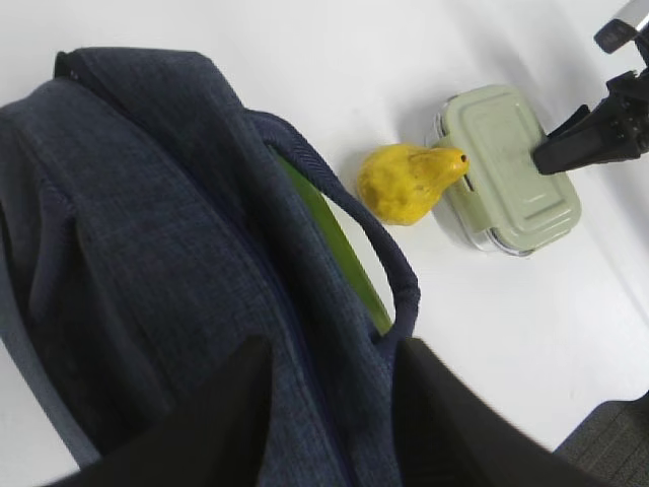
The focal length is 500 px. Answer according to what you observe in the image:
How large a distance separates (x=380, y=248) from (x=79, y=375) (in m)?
0.160

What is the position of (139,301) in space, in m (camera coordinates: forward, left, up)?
(0.147, 0.054, -0.022)

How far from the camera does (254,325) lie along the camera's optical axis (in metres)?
0.157

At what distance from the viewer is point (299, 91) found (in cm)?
44.0

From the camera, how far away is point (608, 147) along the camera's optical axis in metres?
0.412

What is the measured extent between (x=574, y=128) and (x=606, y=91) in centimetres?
23.5

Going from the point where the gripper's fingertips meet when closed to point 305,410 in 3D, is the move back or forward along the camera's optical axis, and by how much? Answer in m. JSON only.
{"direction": "forward", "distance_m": 0.042}

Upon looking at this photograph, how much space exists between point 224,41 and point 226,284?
0.328 m

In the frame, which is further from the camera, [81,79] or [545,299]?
[545,299]

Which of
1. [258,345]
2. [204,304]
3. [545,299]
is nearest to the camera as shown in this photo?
[258,345]

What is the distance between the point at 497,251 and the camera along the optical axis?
18.31 inches

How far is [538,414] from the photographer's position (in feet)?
1.425

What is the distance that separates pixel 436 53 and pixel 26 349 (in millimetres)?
459

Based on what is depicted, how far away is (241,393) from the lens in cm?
8.8

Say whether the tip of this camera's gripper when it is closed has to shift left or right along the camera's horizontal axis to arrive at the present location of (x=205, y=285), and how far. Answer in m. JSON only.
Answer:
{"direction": "left", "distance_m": 0.039}

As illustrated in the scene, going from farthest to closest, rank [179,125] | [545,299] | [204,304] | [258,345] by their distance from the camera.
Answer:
1. [545,299]
2. [179,125]
3. [204,304]
4. [258,345]

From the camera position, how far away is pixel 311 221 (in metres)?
0.188

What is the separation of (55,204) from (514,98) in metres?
0.421

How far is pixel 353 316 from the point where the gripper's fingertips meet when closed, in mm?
56

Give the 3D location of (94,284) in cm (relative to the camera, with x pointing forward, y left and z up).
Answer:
(15.5, 7.1, -1.8)

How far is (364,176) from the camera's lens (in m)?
0.406

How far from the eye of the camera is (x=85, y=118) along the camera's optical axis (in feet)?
0.577

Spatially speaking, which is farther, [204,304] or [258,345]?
[204,304]

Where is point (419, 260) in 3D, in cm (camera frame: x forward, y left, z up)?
(43.9, -8.4, -2.9)

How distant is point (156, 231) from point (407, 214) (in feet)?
0.895

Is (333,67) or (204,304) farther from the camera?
(333,67)

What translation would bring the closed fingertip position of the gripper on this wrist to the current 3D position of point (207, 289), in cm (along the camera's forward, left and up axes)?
(3.4, 3.8, 1.2)
